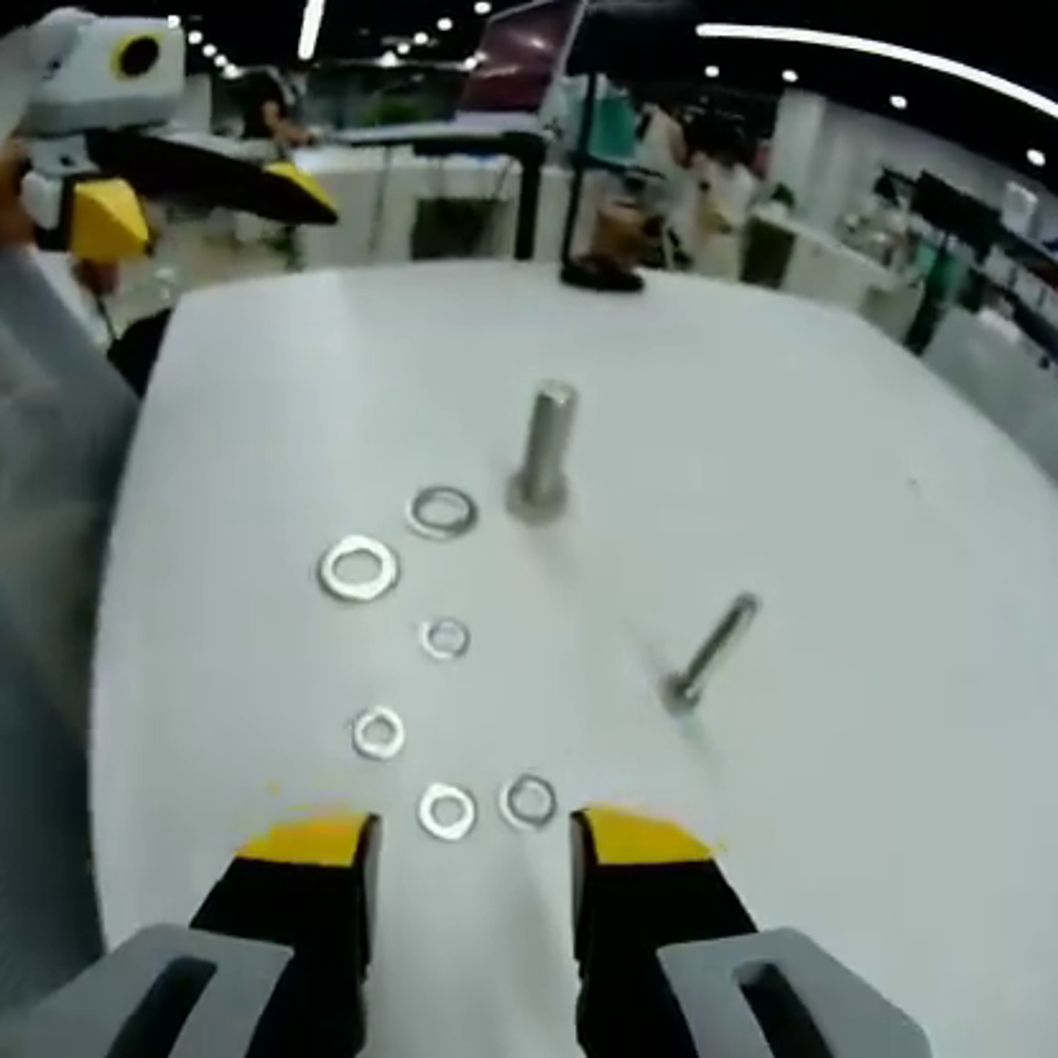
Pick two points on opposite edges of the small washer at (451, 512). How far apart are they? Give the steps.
Physical span ~ 3.5 cm
Edge pixels: (406, 512), (478, 512)
Span in pixels = 478 - 406 = 72 px
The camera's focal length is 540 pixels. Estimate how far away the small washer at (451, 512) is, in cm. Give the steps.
Depth = focal length * physical span / span in pixels = 540 * 3.5 / 72 = 26.2 cm
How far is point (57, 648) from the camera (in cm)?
19.6
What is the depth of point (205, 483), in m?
0.27
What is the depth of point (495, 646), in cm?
21.0
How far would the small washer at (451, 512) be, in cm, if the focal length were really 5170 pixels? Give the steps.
Depth = focal length * physical span / span in pixels = 5170 * 3.5 / 72 = 251.3 cm
